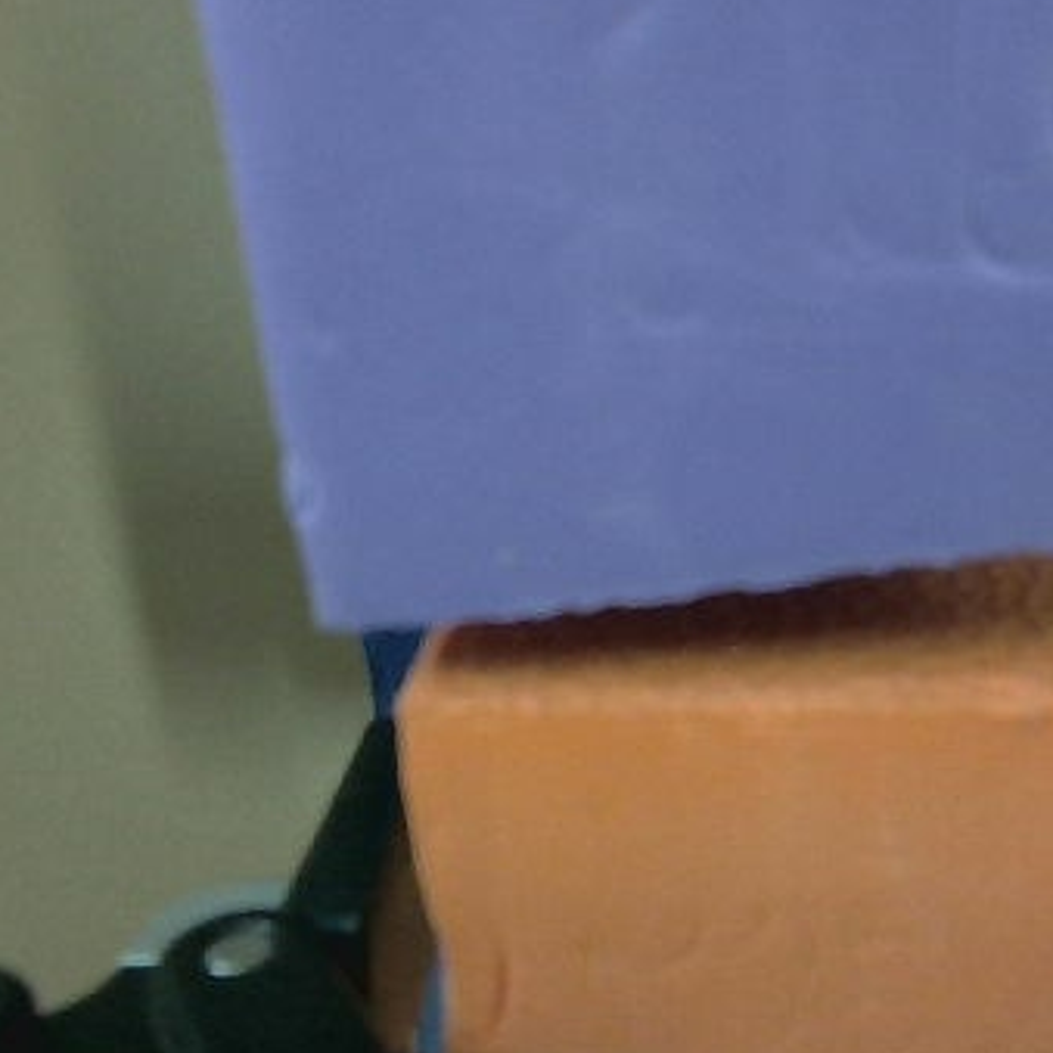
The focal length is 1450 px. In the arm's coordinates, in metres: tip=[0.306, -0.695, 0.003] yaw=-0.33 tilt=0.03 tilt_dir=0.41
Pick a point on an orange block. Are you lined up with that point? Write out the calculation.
Orange block: pixel (849, 893)
Where the gripper would land: (791, 770)
Offset right in the image ≈ 0.000 m
Offset up in the image ≈ 0.018 m (measured parallel to the ground, though from here the point appears below the landing spot)
Image right, in the arm's axes = (cos(yaw), sin(yaw)) = (cos(-0.33), sin(-0.33)) = (0.946, -0.324)
Image up, in the arm's axes = (-sin(yaw), cos(yaw)) = (0.324, 0.946)
Move = offset right × image right + offset up × image up = 0.000 × (0.946, -0.324) + 0.018 × (0.324, 0.946) = (0.006, 0.017) m
New position = tip + move = (0.306, -0.695) + (0.006, 0.017) = (0.312, -0.678) m
Distance to move = √(0.006² + 0.017²) = 0.018 m
Lined up (within 0.02 m)? 0.018 < 0.02, so yes
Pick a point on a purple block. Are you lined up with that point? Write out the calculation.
Purple block: pixel (725, 144)
Where the gripper would land: (791, 770)
Offset right in the image ≈ -0.008 m
Offset up in the image ≈ 0.068 m
Image right, in the arm's axes = (cos(yaw), sin(yaw)) = (cos(-0.33), sin(-0.33)) = (0.946, -0.324)
Image up, in the arm's axes = (-sin(yaw), cos(yaw)) = (0.324, 0.946)
Move = offset right × image right + offset up × image up = -0.008 × (0.946, -0.324) + 0.068 × (0.324, 0.946) = (0.014, 0.067) m
New position = tip + move = (0.306, -0.695) + (0.014, 0.067) = (0.320, -0.628) m
Distance to move = √(0.014² + 0.067²) = 0.068 m
Lined up (within 0.02 m)? 0.068 ≥ 0.02, so no
